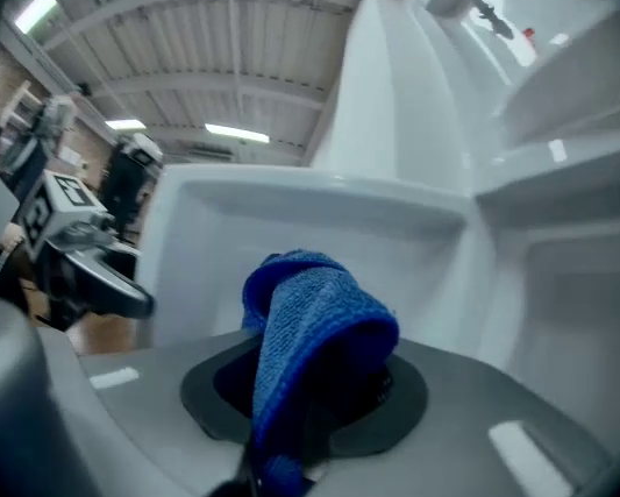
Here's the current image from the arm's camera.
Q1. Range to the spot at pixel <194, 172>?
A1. 13.7 centimetres

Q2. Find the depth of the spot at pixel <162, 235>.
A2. 13.0 centimetres

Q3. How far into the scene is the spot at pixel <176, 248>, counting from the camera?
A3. 14.2 centimetres

